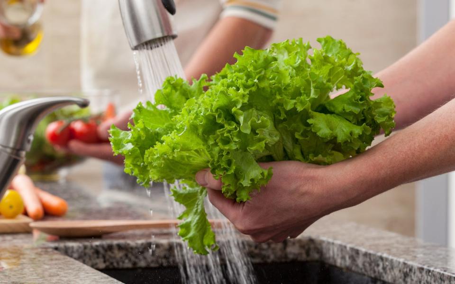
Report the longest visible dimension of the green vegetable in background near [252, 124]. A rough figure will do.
0.3 m
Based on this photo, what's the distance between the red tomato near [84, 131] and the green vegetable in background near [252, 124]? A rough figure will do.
1.0 m
